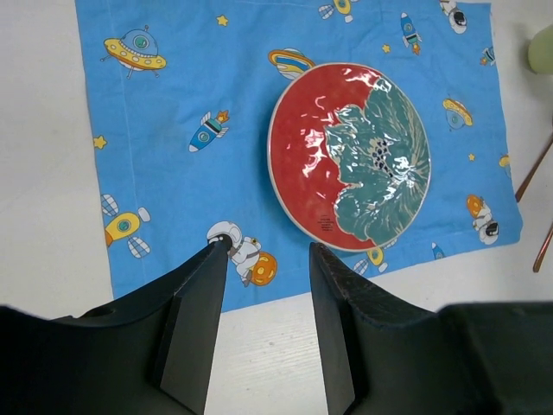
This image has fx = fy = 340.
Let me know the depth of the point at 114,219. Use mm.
Approx. 312 millimetres.
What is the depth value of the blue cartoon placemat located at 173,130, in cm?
Approx. 33.4 centimetres.
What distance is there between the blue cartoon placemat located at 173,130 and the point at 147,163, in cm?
Approx. 4.2 centimetres.
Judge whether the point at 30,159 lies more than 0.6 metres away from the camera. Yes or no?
No.
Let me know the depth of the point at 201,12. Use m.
Approx. 0.350 metres.
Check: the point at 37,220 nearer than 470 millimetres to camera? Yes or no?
Yes.
